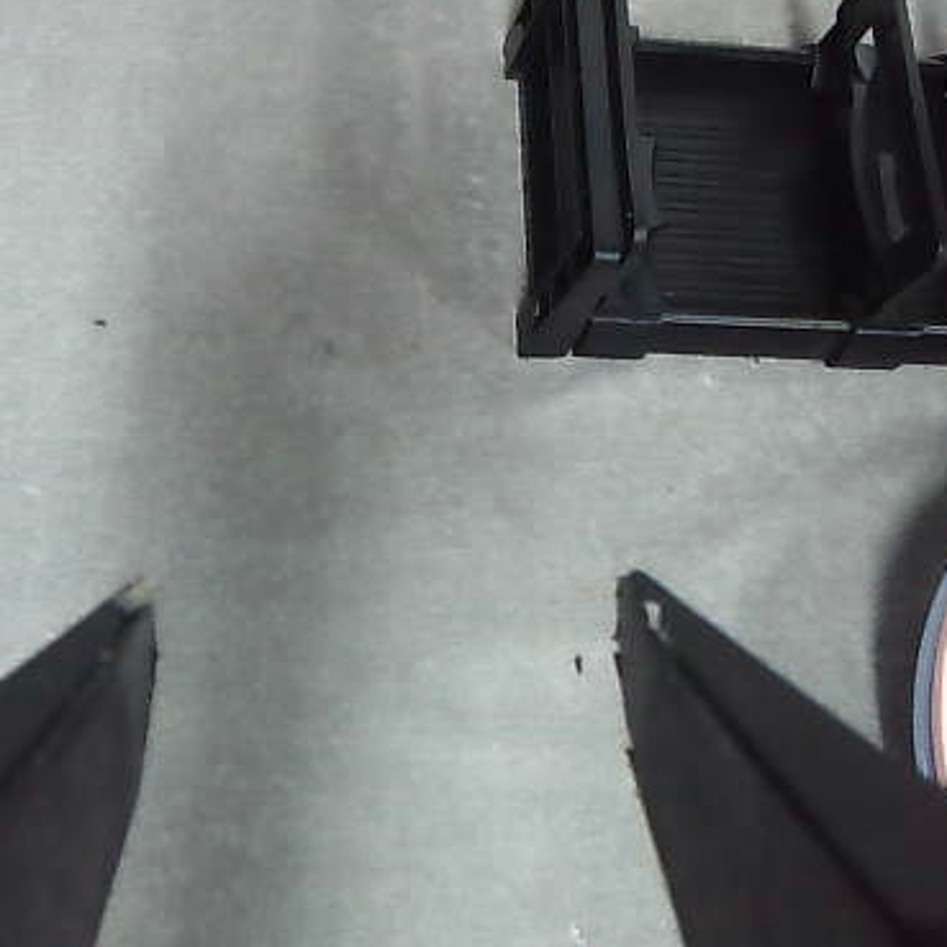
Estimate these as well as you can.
To bring the tool in line with the rack seen at (x=755, y=206), nudge it right.
Looking down the gripper's axis, the fingertips are behind the rack seen at (x=755, y=206) by 30.1 centimeters.
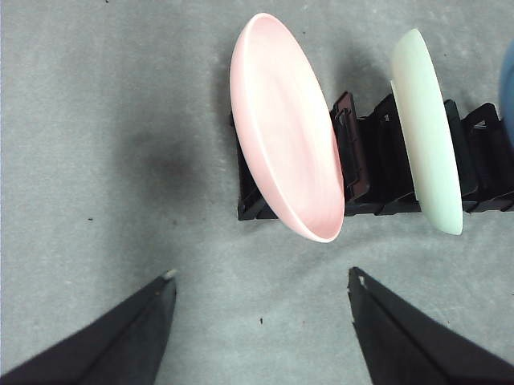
To bring the tool in line with the pink plate seen at (x=285, y=129), nudge it right.
Looking down the gripper's axis, the fingertips are behind the pink plate seen at (x=285, y=129) by 22.6 centimeters.
